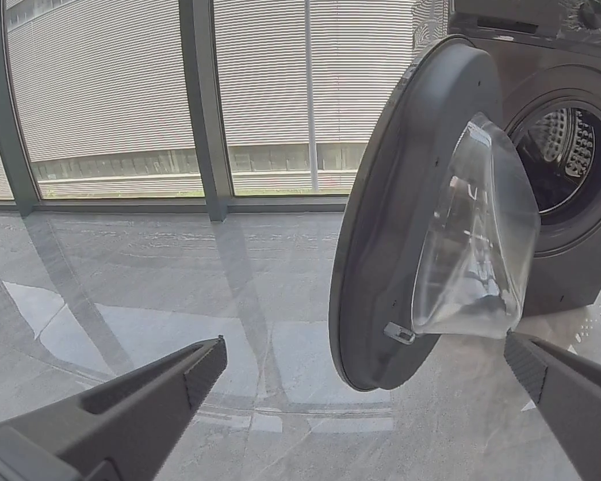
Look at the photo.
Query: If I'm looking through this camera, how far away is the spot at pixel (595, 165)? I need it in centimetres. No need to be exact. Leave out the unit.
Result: 48
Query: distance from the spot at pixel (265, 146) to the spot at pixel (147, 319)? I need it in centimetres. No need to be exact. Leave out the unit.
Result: 87
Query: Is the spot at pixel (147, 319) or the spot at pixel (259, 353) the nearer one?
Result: spot at pixel (259, 353)
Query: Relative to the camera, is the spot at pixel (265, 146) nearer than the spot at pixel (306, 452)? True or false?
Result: False.
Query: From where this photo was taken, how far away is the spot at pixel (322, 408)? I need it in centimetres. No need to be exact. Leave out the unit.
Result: 64
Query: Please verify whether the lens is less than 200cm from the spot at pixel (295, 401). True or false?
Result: True.
